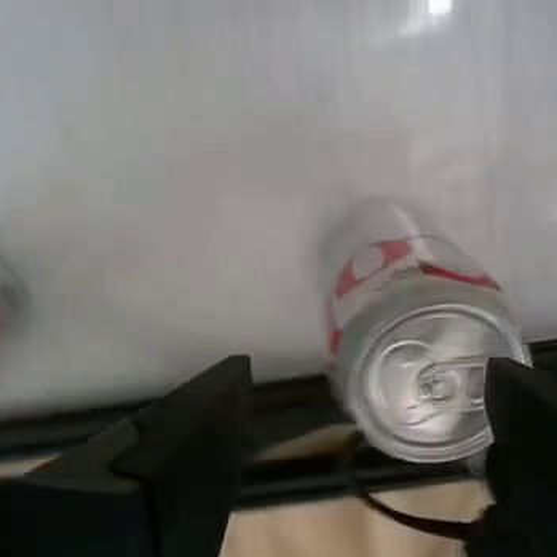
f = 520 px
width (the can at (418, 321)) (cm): 6
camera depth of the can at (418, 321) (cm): 15
